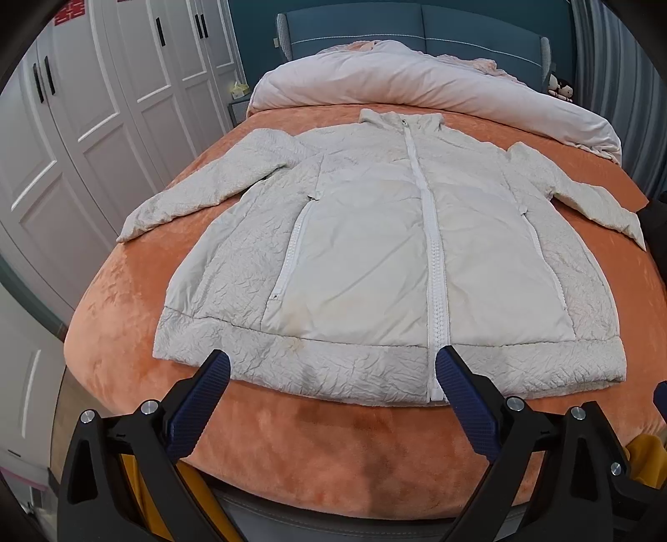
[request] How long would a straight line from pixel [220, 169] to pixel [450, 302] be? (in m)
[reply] 0.480 m
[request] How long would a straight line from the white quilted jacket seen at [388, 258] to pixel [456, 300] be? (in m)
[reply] 0.063 m
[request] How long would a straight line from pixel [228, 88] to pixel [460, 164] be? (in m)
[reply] 2.020 m
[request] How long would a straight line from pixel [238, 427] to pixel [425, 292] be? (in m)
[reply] 0.187 m
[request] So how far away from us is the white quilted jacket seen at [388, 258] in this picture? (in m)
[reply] 0.202 m
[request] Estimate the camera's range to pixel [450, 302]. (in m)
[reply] 0.172 m
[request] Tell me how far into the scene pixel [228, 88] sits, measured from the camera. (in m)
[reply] 1.470 m
